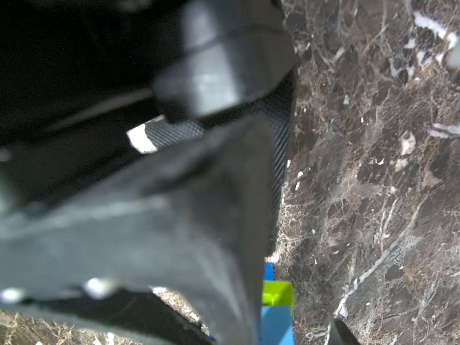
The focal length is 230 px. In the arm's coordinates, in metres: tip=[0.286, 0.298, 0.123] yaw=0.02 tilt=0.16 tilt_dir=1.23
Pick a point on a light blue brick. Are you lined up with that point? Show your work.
Light blue brick: at (277, 337)
Spot straight below the gripper: (262, 331)
Gap right in the picture ≈ 0.005 m
Gap up in the picture ≈ 0.004 m
Picture right, in the arm's axes = (cos(yaw), sin(yaw)) = (cos(0.02), sin(0.02)) = (1.000, 0.020)
Picture up, in the arm's axes = (-sin(yaw), cos(yaw)) = (-0.020, 1.000)
Move = gap right · picture right + gap up · picture up = 0.005 · (1.000, 0.020) + 0.004 · (-0.020, 1.000) = (0.005, 0.004) m
New position = tip + move = (0.286, 0.298) + (0.005, 0.004) = (0.291, 0.302) m
Distance to move = √(0.005² + 0.004²) = 0.006 m
Lined up (within 0.02 m)? 0.006 < 0.02, so yes
